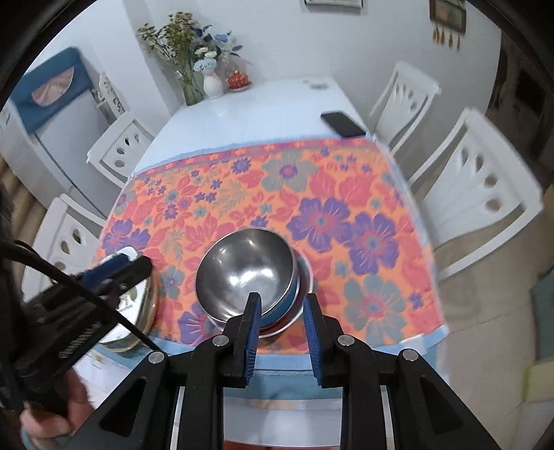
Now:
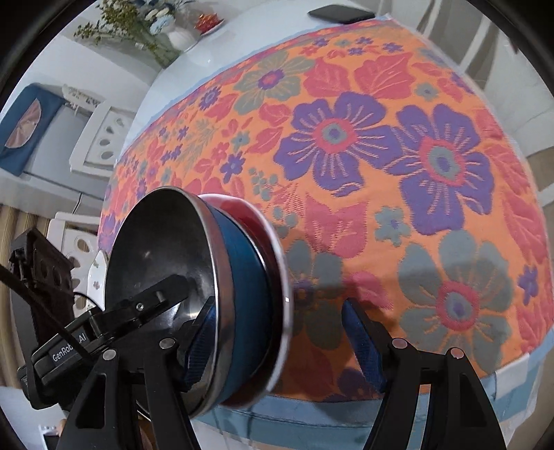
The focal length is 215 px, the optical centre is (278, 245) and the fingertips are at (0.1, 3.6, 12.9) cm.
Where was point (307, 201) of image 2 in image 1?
[302, 252]
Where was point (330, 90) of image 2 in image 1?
[323, 193]
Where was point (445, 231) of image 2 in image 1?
[367, 274]
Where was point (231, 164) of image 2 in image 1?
[258, 221]
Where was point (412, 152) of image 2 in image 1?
[358, 237]
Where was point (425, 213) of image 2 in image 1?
[359, 265]
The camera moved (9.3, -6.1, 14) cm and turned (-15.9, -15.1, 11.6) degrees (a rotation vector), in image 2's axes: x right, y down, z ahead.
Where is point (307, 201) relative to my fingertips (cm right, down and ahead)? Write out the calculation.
In image 1: (302, 252)
Lens distortion: small
Without the rotation = (302, 252) rotated by (15.9, 15.1, -11.6) degrees = (359, 178)
Disparity in x = 359 - 307 = 52 px
Pixels from centre = 359 - 278 = 81 px
Depth = (focal length × move right - pixels from centre × move ahead) / disparity = (215 × 9.3 - 81 × 14) / 52 = (1999.5 - 1134) / 52 = 865.5 / 52 = 16.6 cm
Right of the camera = (x - centre x) × depth / focal length = (307 - 278) × 16.6 / 215 = 2.2 cm
Down from the camera = (y - centre y) × depth / focal length = (201 - 245) × 16.6 / 215 = -3.4 cm
Offset = (right, down, depth) - fingertips = (2.2, -3.4, 16.6) - (0.1, 3.6, 12.9) = (2.1, -7.0, 3.7) cm
Between the fingers? no
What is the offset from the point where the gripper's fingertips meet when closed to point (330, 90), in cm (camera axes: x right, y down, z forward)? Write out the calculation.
In image 1: (323, 193)
Lens distortion: too large to triangulate
Depth by eye ≈ 17.4 cm
Right of the camera ≈ 5.3 cm
Down from the camera ≈ -16.1 cm
Offset = (right, down, depth) - fingertips = (5.3, -16.1, 17.4) - (0.1, 3.6, 12.9) = (5.2, -19.7, 4.5) cm
Between the fingers? no
